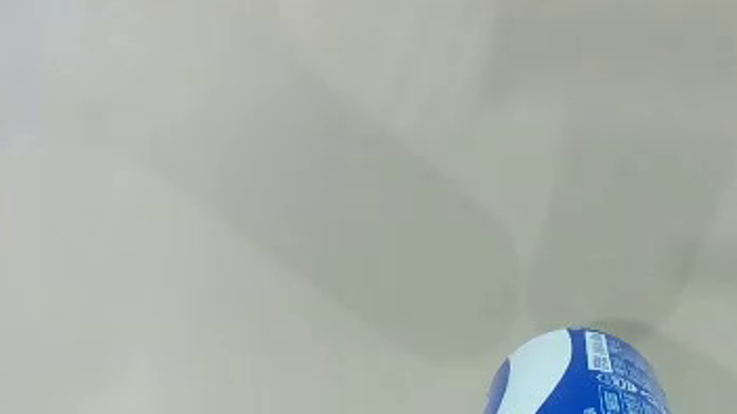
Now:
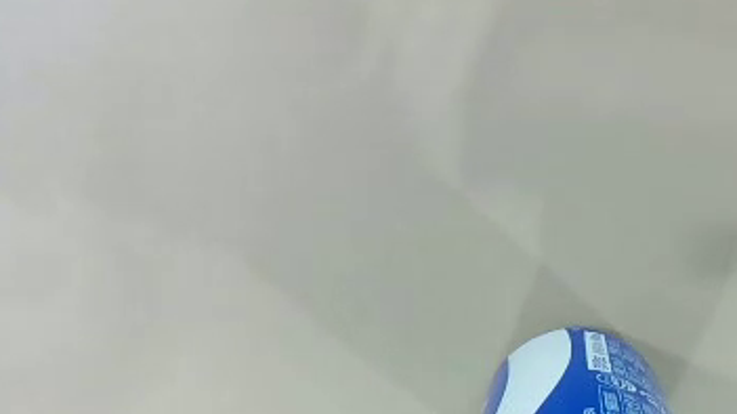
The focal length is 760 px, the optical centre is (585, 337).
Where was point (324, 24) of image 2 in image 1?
[343, 63]
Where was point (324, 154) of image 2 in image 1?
[346, 176]
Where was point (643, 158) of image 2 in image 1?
[619, 174]
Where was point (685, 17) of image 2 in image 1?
[651, 52]
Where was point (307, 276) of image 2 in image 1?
[332, 282]
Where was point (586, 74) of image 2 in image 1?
[569, 103]
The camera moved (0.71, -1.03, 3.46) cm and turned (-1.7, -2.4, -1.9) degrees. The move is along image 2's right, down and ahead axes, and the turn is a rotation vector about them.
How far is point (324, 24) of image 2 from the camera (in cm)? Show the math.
In image 1: (343, 63)
Lens distortion: too large to triangulate
Depth by eye: about 18.3 cm
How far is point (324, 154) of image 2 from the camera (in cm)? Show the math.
In image 1: (346, 176)
Lens distortion: too large to triangulate
Depth by eye: about 19.2 cm
